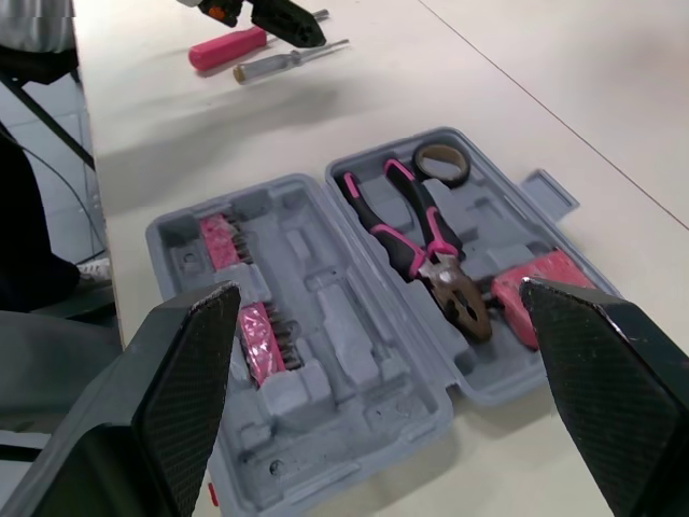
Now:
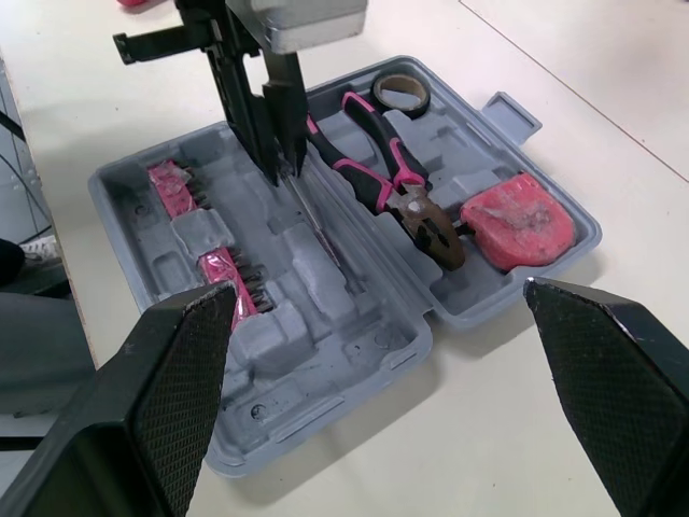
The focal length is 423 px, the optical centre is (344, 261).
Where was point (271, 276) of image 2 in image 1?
[302, 333]
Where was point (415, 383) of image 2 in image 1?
[433, 457]
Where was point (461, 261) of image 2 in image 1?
[488, 334]
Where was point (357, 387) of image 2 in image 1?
[374, 455]
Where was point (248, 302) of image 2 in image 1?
[278, 358]
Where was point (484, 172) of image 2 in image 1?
[519, 247]
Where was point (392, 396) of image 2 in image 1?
[409, 468]
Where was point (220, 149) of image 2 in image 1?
[266, 205]
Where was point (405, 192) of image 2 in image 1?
[437, 261]
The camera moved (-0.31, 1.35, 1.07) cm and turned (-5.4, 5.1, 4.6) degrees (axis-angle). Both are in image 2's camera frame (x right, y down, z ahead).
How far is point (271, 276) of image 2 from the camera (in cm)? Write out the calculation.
Same point in image 1: (302, 333)
Lens distortion: small
With the camera's turn undone = (302, 333) rotated by (5.4, -5.1, -4.6) degrees = (269, 298)
Shift in y = 298 - 276 = 22 px
Pixels from centre = 298 - 261 = 37 px
Depth = (focal length * move down - pixels from centre * move ahead) / shift = (423 * 1.35 - 37 * 1.07) / 22 = (571.05 - 39.59) / 22 = 531.46 / 22 = 24.2 cm
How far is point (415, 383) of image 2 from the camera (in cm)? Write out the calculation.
Same point in image 1: (433, 457)
Lens distortion: small
With the camera's turn undone = (433, 457) rotated by (5.4, -5.1, -4.6) degrees = (405, 402)
Shift in y = 402 - 383 = 19 px
Pixels from centre = 402 - 261 = 141 px
Depth = (focal length * move down - pixels from centre * move ahead) / shift = (423 * 1.35 - 141 * 1.07) / 19 = (571.05 - 150.87) / 19 = 420.18 / 19 = 22.1 cm
